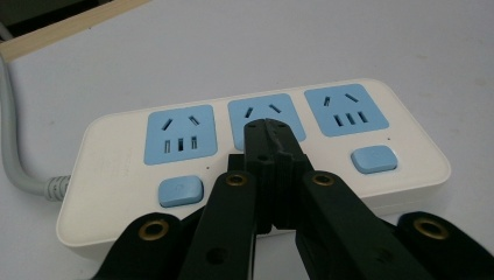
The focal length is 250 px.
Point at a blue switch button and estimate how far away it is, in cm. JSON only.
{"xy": [374, 160], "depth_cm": 10.9}
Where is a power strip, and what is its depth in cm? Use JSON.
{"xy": [152, 162], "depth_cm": 11.6}
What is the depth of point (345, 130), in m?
0.12
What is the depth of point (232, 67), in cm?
20.4
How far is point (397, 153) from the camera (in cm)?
11.3
